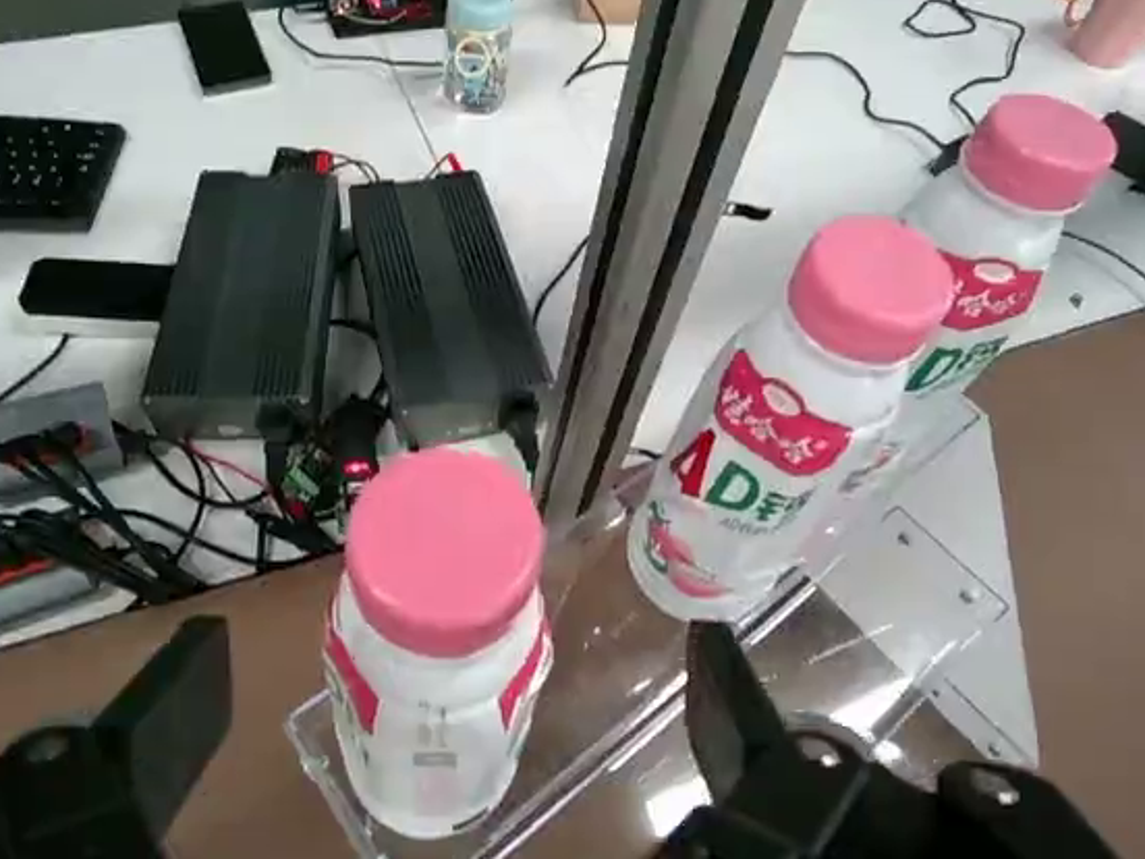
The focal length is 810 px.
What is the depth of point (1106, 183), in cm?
86.8
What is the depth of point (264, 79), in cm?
87.0
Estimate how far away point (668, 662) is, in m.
0.355
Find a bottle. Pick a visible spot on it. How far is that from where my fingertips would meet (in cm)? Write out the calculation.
Where the fingertips would meet: pixel (463, 633), depth: about 15.6 cm
Bottle: pixel (795, 401), depth: about 23.2 cm
Forward = object depth - fingertip depth = 23.2 - 15.6 = 7.6 cm
Right of the fingertips: about 9.2 cm
Down from the fingertips: about -4.2 cm
Total distance = sqrt(forward^2 + right^2 + down^2) = sqrt(7.6^2 + 9.2^2 + (-4.2)^2) = 12.7 cm
